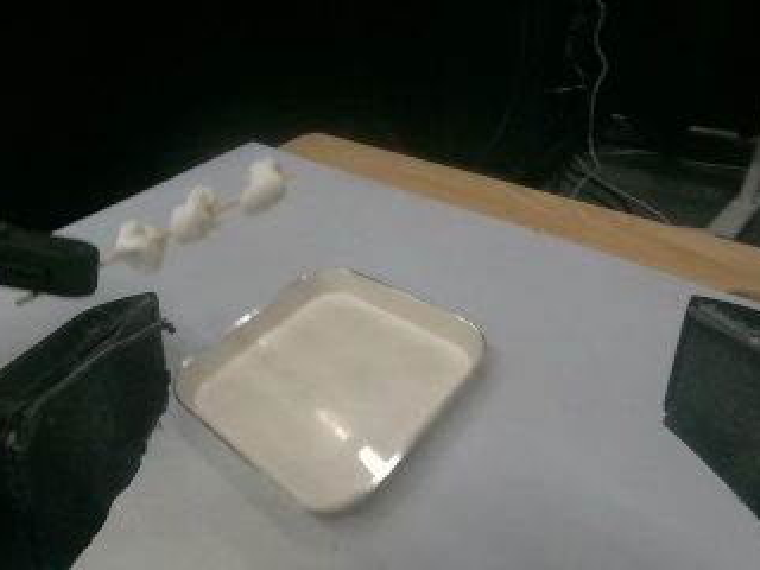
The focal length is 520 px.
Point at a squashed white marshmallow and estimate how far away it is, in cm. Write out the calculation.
Location: (193, 219)
Edges: (193, 188), (193, 241)
Span in pixels = 241 - 188 = 53 px
True span ≈ 2.3 cm
Distance = focal length · true span / span in pixels = 520 · 2.3 / 53 = 22.6 cm
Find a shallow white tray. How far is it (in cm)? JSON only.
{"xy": [324, 385], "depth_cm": 31.4}
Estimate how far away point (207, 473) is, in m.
0.276
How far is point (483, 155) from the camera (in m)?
1.624
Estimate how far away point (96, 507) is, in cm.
6.8
